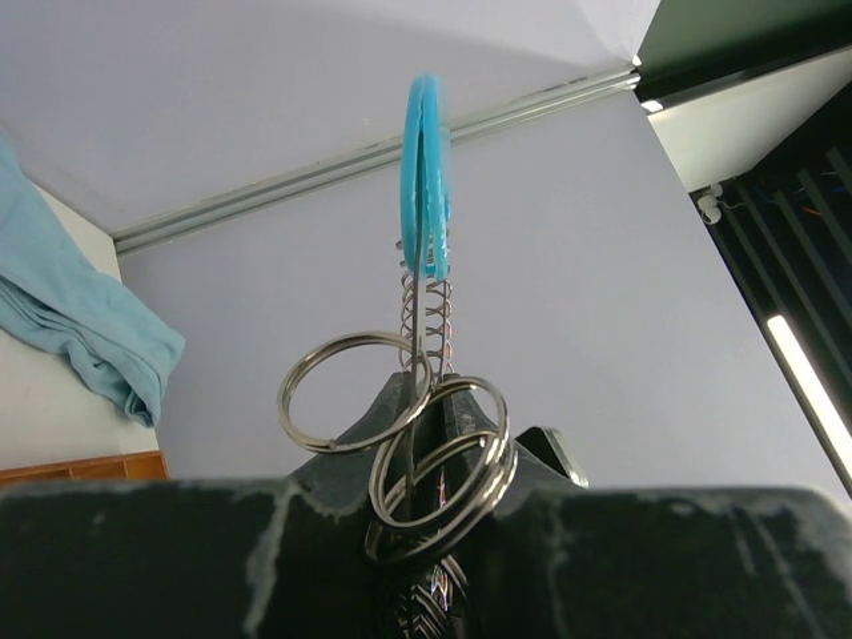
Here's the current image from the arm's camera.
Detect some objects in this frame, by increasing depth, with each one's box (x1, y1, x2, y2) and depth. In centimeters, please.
- light blue cloth: [0, 140, 184, 426], 53.3 cm
- brown wooden tray: [0, 450, 168, 486], 59.9 cm
- fluorescent tube light: [767, 316, 852, 471], 225.1 cm

